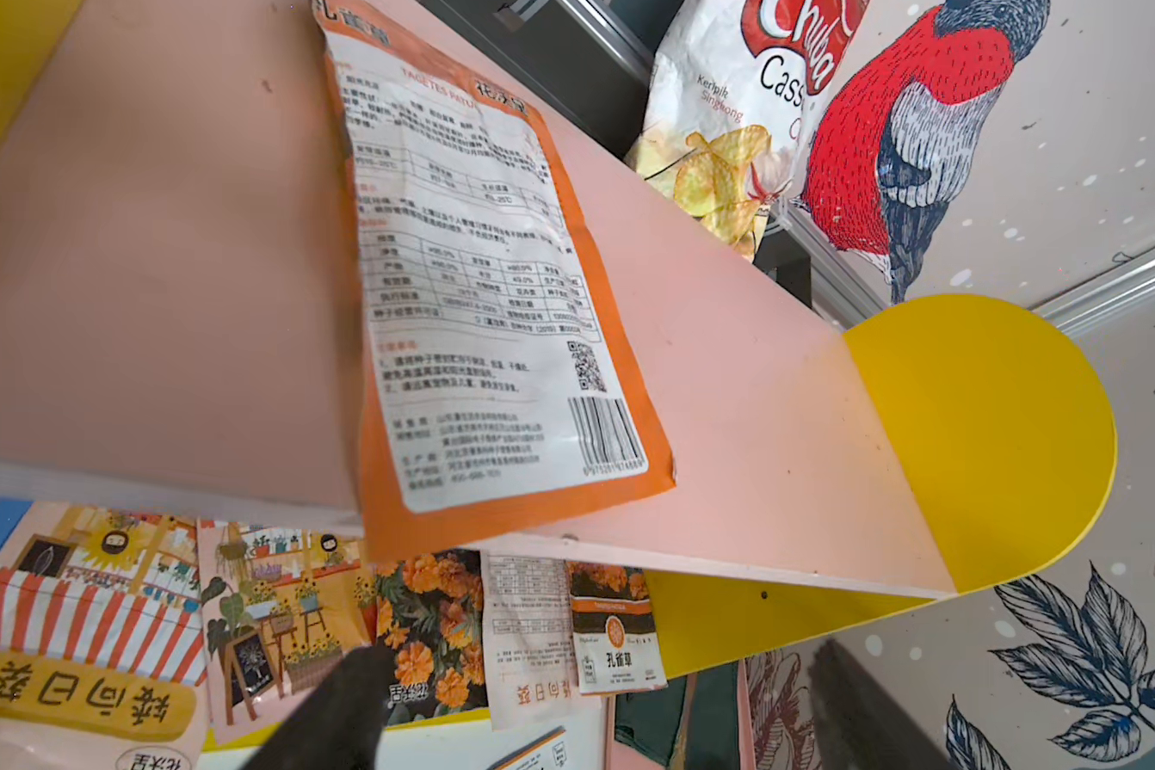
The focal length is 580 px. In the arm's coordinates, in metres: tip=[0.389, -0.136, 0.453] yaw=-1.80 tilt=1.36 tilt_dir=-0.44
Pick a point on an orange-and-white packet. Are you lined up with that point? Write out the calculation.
Orange-and-white packet: pixel (513, 434)
Where the gripper would land if it went straight down: (476, 712)
Error right in the picture ≈ -0.002 m
Error up in the picture ≈ 0.058 m
Picture right, in the arm's axes = (cos(yaw), sin(yaw)) = (cos(-1.80), sin(-1.80)) = (-0.227, -0.974)
Picture up, in the arm's axes = (-sin(yaw), cos(yaw)) = (0.974, -0.227)
Move = error right × picture right + error up × picture up = -0.002 × (-0.227, -0.974) + 0.058 × (0.974, -0.227) = (0.057, -0.011) m
Goal = tip + move = (0.389, -0.136) + (0.057, -0.011) = (0.446, -0.147) m
Distance to move = √(0.057² + (-0.011)²) = 0.058 m
Lined up (within 0.02 m)? 0.058 ≥ 0.02, so no
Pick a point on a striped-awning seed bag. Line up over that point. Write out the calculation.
Striped-awning seed bag: pixel (59, 692)
Where the gripper would land if it went straight down: (476, 712)
Error right in the picture ≈ -0.040 m
Error up in the picture ≈ 0.048 m
Picture right, in the arm's axes = (cos(yaw), sin(yaw)) = (cos(-1.80), sin(-1.80)) = (-0.227, -0.974)
Picture up, in the arm's axes = (-sin(yaw), cos(yaw)) = (0.974, -0.227)
Move = error right × picture right + error up × picture up = -0.040 × (-0.227, -0.974) + 0.048 × (0.974, -0.227) = (0.056, 0.028) m
Goal = tip + move = (0.389, -0.136) + (0.056, 0.028) = (0.445, -0.108) m
Distance to move = √(0.056² + 0.028²) = 0.063 m
Lined up before the move (within 0.02 m)? 0.063 ≥ 0.02, so no
